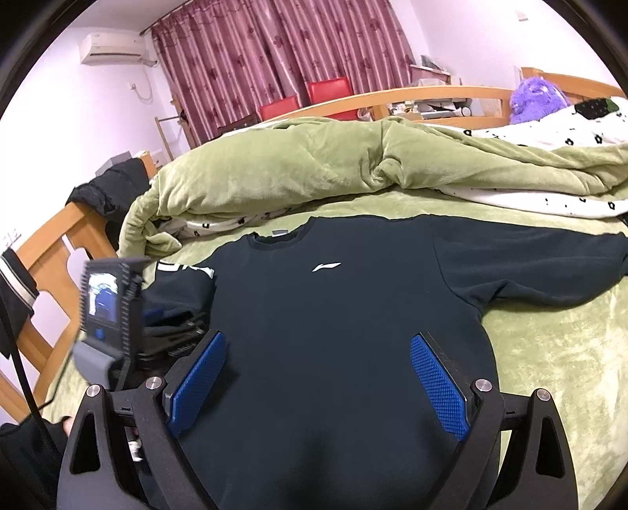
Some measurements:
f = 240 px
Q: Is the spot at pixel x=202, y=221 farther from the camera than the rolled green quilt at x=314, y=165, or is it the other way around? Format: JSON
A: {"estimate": "spot at pixel x=202, y=221"}
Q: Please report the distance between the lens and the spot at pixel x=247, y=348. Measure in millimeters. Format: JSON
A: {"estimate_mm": 303}
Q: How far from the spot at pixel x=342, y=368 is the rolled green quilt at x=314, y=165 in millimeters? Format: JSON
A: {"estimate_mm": 468}
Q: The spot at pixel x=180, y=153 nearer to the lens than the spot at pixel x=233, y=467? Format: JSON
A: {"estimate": false}
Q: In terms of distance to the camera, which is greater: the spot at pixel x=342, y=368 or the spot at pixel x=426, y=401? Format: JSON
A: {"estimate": "spot at pixel x=342, y=368"}
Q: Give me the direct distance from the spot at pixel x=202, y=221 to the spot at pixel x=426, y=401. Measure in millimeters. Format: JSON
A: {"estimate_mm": 673}
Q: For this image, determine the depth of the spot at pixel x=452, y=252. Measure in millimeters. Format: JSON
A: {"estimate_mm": 325}
